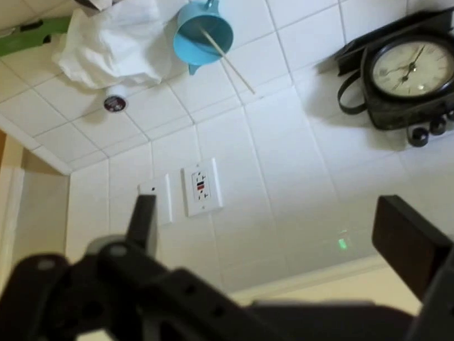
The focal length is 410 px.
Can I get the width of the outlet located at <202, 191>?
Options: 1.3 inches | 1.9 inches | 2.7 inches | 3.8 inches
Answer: 2.7 inches
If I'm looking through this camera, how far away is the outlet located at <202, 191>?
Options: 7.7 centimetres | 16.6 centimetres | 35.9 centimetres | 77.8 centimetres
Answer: 77.8 centimetres
